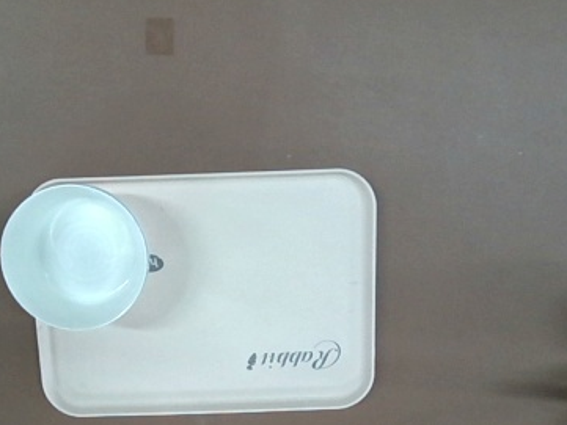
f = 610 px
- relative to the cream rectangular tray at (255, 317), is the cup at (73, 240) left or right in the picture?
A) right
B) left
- B
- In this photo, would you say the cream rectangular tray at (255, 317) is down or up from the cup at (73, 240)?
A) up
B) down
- B
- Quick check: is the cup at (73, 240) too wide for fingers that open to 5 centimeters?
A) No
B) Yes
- B
